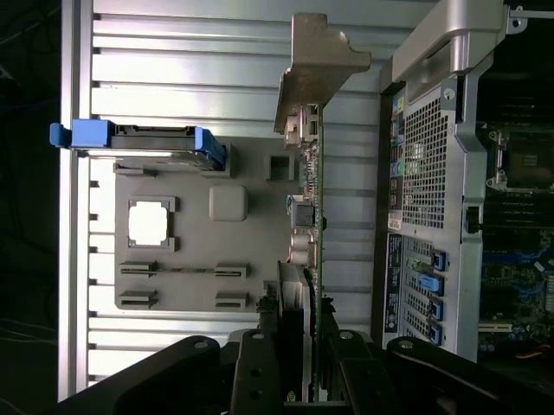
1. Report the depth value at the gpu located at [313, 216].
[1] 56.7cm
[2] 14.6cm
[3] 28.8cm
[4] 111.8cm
2
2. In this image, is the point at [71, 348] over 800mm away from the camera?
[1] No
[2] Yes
1
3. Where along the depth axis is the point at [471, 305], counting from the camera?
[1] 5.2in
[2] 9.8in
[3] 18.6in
2
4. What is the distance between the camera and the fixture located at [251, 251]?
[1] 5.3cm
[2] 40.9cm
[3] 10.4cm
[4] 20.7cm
2
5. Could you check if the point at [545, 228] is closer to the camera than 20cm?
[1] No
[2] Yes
1
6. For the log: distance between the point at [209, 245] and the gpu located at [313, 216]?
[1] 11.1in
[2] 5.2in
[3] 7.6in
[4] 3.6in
1
